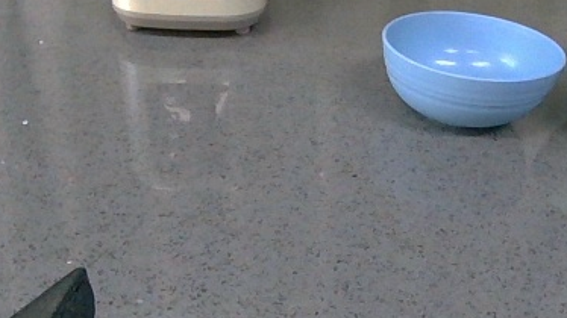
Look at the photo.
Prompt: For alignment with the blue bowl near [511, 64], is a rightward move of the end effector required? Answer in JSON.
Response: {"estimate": true}

